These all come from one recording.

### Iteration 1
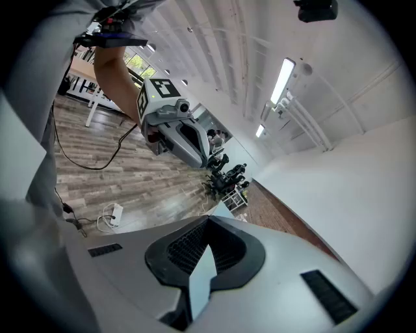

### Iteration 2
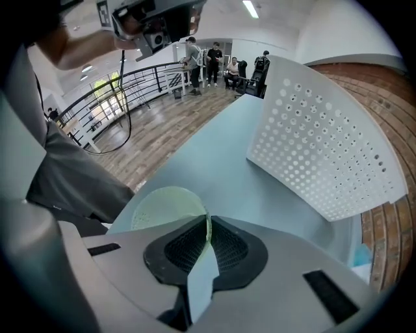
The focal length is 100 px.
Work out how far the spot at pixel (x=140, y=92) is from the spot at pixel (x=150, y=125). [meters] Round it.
Roughly 1.6 m in a straight line.

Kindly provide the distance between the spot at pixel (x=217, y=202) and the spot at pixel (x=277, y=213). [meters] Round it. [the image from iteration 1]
That's roughly 1.8 m.

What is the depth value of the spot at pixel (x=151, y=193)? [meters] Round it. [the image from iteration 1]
The spot at pixel (x=151, y=193) sits about 1.3 m away.

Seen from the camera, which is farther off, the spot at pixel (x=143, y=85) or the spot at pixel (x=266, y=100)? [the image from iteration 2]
The farther one is the spot at pixel (x=143, y=85).

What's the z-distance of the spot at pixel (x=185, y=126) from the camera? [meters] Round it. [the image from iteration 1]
The depth is 0.2 m.

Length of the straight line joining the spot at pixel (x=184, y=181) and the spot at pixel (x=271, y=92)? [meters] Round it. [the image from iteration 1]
Around 3.6 m.

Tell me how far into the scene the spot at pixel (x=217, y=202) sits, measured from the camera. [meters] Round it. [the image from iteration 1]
About 2.9 m from the camera.

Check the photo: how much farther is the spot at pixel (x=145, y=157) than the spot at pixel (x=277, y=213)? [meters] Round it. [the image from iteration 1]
by 0.4 m

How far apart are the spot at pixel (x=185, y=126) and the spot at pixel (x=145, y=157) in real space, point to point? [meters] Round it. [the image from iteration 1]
1.9 m

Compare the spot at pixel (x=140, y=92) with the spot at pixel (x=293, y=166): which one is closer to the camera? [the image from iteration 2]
That would be the spot at pixel (x=293, y=166).

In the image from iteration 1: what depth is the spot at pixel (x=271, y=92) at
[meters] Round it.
Roughly 2.2 m from the viewpoint.

